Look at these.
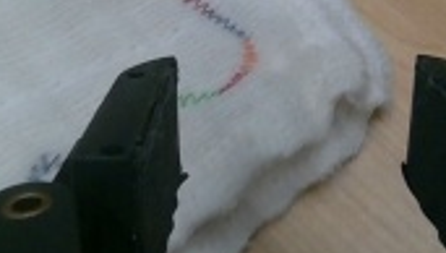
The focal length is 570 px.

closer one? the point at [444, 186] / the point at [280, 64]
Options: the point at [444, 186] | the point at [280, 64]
the point at [444, 186]
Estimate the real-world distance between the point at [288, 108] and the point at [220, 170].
1.0 in
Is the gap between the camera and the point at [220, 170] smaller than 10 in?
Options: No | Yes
Yes
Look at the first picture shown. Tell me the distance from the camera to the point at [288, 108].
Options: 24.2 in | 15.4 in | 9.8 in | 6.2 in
6.2 in
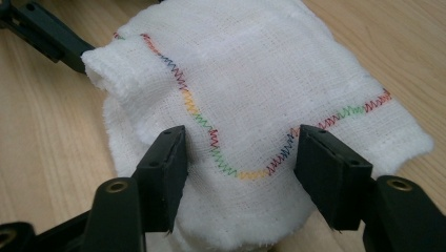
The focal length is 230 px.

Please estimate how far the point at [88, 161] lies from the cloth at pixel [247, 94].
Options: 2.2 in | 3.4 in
3.4 in
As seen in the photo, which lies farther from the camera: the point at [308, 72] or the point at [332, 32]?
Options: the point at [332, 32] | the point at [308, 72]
the point at [332, 32]
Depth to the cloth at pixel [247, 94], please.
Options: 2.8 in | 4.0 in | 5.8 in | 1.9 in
4.0 in
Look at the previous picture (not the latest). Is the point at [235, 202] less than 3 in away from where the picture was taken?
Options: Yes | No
No
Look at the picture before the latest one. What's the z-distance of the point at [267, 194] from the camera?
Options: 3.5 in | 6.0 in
6.0 in
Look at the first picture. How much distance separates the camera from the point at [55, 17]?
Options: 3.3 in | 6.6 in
6.6 in
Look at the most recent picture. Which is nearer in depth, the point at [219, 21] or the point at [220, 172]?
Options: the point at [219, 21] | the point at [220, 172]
the point at [220, 172]
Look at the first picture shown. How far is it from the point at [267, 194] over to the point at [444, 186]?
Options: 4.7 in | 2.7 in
2.7 in
